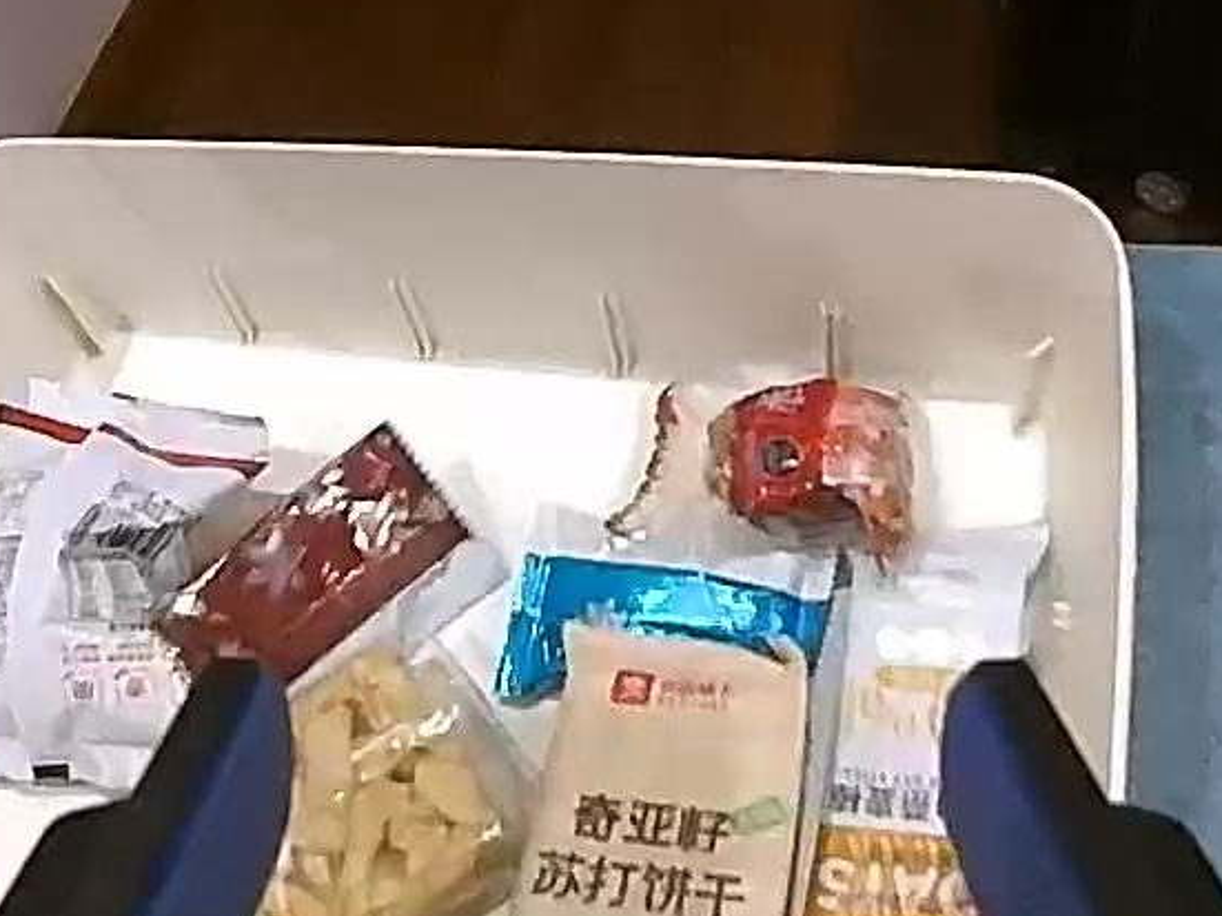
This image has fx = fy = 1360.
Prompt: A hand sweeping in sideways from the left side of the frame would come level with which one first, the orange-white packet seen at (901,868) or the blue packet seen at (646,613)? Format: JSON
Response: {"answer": "the blue packet"}

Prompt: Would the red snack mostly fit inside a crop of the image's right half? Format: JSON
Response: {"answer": "yes"}

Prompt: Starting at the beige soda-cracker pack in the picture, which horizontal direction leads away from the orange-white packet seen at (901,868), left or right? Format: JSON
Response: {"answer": "left"}

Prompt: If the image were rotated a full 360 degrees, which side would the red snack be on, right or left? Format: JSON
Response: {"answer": "right"}

